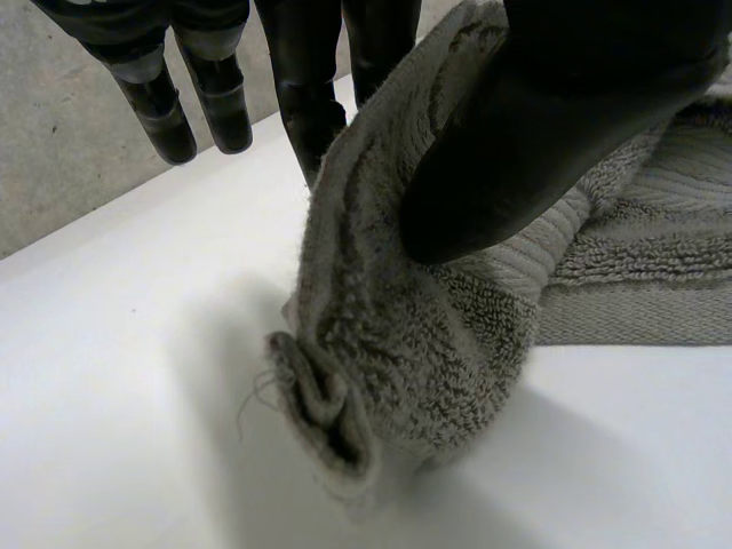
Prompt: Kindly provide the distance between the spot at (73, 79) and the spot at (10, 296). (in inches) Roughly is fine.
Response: 11 inches

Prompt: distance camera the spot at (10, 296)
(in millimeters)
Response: 398 millimeters

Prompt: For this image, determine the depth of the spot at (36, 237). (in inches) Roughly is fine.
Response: 21 inches

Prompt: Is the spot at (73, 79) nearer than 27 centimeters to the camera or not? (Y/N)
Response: N

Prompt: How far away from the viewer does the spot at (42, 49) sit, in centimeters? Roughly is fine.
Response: 49 centimeters

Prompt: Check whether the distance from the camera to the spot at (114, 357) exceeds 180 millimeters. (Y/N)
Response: Y

